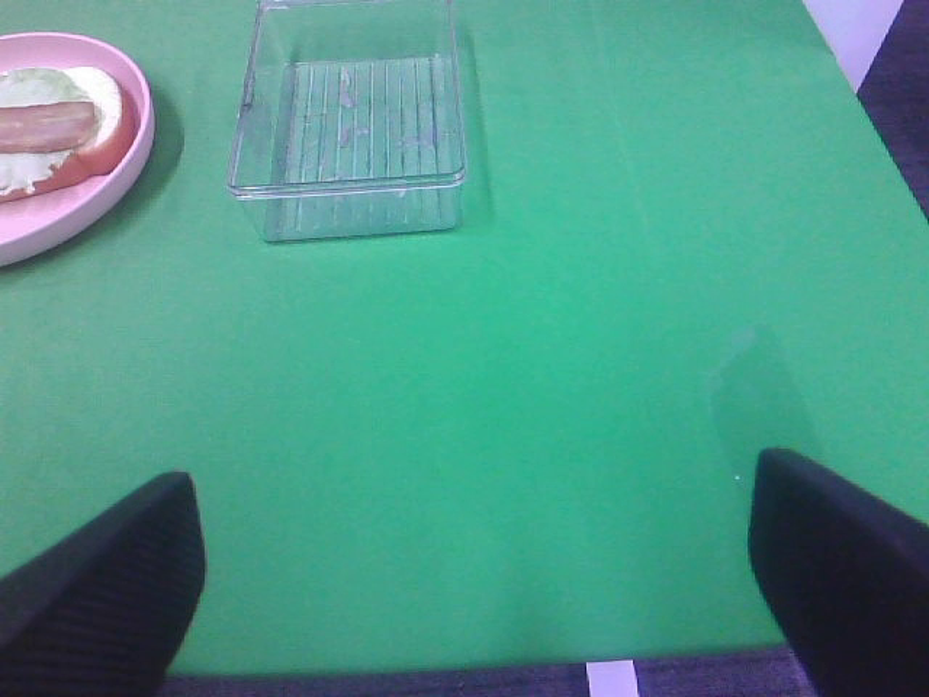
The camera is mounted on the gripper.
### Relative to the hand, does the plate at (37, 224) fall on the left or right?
Relative to my fingers, the plate at (37, 224) is on my left.

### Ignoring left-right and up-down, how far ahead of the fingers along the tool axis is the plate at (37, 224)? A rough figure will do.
The plate at (37, 224) lies ahead of the gripper tips, along the gripper axis, by 33 centimeters.

